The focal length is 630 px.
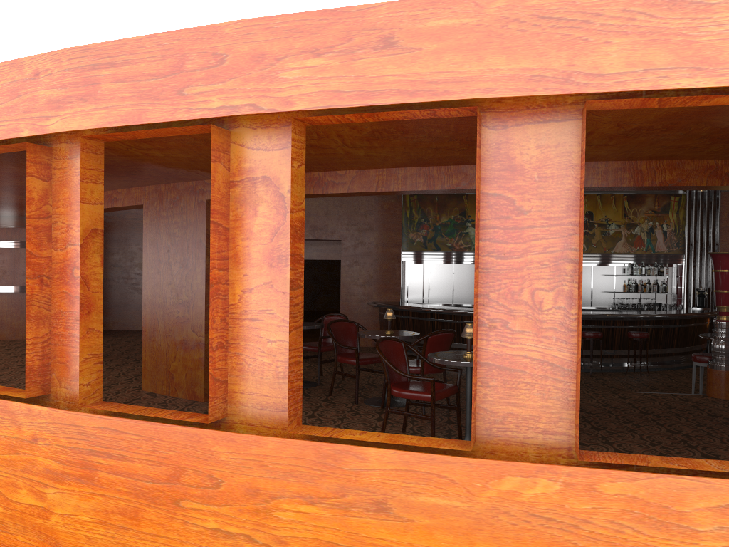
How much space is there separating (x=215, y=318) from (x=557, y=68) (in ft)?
6.21

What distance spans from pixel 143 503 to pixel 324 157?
9.52ft

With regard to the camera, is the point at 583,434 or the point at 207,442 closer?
the point at 207,442

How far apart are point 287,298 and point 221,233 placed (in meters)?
0.46

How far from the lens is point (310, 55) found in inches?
109

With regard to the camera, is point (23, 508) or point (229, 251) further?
point (23, 508)

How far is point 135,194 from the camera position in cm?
704

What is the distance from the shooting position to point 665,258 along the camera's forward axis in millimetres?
13986

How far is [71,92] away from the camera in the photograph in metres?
3.28

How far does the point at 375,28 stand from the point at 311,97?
40 centimetres

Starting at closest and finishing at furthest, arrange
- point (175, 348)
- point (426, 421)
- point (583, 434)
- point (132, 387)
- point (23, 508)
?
point (23, 508)
point (583, 434)
point (426, 421)
point (175, 348)
point (132, 387)

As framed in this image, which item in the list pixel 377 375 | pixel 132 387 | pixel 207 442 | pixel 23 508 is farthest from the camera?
pixel 377 375

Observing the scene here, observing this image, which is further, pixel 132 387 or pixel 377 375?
pixel 377 375

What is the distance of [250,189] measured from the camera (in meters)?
3.13

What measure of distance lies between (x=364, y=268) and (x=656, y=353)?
20.8ft

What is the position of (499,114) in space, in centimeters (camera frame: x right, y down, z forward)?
(59, -73, 275)

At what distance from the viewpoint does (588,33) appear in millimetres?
2453

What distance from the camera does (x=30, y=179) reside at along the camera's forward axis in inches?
140

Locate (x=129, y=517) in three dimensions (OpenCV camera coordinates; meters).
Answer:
(-1.18, 1.18, 3.17)

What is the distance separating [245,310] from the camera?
124 inches

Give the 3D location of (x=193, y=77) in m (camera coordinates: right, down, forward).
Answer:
(-0.81, -0.97, 2.99)

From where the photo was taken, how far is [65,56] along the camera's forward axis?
3298mm

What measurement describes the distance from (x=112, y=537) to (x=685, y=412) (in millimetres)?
5414
